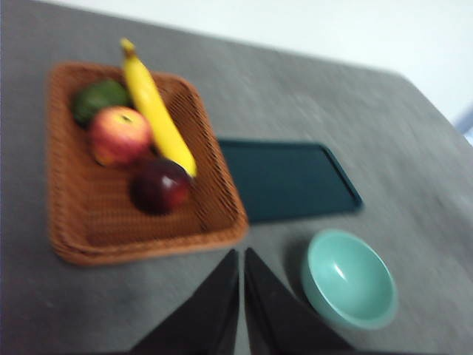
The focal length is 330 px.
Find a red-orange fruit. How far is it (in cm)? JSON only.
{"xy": [119, 134], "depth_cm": 37.6}
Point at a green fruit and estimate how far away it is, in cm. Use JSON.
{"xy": [99, 96], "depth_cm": 41.8}
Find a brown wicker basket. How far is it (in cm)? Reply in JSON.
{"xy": [69, 215], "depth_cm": 31.8}
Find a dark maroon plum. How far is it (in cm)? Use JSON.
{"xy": [160, 186], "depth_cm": 36.3}
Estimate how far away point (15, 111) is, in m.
0.43
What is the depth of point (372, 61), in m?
1.04
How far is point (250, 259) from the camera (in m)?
0.11
